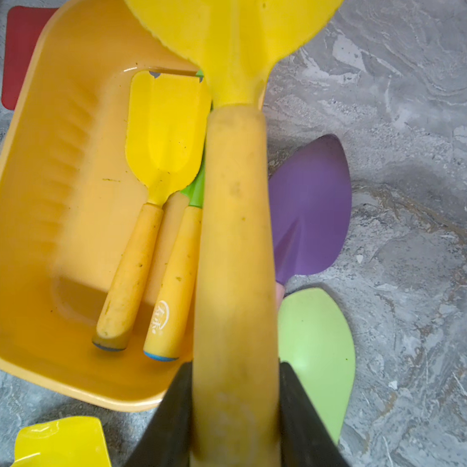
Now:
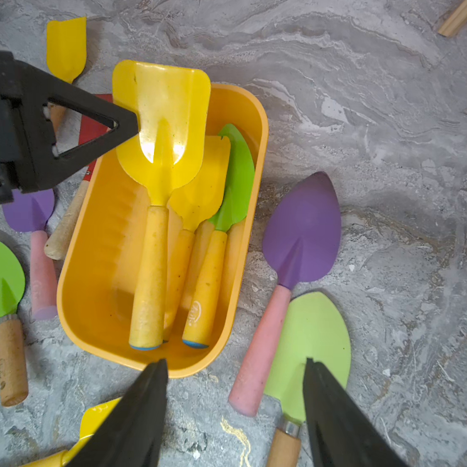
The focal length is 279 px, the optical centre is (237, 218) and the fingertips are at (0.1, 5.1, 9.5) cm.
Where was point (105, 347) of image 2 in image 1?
[33, 365]
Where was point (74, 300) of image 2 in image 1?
out of view
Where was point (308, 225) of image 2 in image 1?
[310, 203]
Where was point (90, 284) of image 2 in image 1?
[17, 273]
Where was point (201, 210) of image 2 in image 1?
[172, 178]
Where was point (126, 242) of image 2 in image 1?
[71, 216]
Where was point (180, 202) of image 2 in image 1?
[143, 166]
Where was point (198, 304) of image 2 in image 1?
[165, 304]
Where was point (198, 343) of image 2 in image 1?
[164, 355]
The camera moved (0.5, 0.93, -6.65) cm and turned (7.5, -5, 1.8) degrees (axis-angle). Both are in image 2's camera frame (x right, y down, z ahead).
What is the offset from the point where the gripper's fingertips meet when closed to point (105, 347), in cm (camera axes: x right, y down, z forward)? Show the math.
In image 1: (33, 365)
Lens distortion: small
Corrected for the turn = (33, 365) rotated by (-7.5, 5, -1.8) degrees = (59, 411)
Parallax in y = 411 - 347 = 64 px
Pixels from centre = 411 - 218 = 193 px
Depth = (focal length × move down - pixels from centre × move ahead) / parallax = (279 × 0.93 - 193 × (-6.65)) / 64 = (259.47 - (-1283.45)) / 64 = 1542.92 / 64 = 24.1 cm
Right of the camera ≈ -11.4 cm
Down from the camera ≈ 10.4 cm
Offset = (right, down, depth) - fingertips = (-11.4, 10.4, 24.1) - (0.1, 5.1, 9.5) = (-11.5, 5.3, 14.6) cm
Between the fingers? no
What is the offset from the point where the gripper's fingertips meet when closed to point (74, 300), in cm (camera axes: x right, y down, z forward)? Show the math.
In image 1: out of view, so can't triangulate
Depth by eye ≈ 26.1 cm
Right of the camera ≈ -15.3 cm
Down from the camera ≈ 7.2 cm
Offset = (right, down, depth) - fingertips = (-15.3, 7.2, 26.1) - (0.1, 5.1, 9.5) = (-15.4, 2.1, 16.6) cm
Between the fingers? no
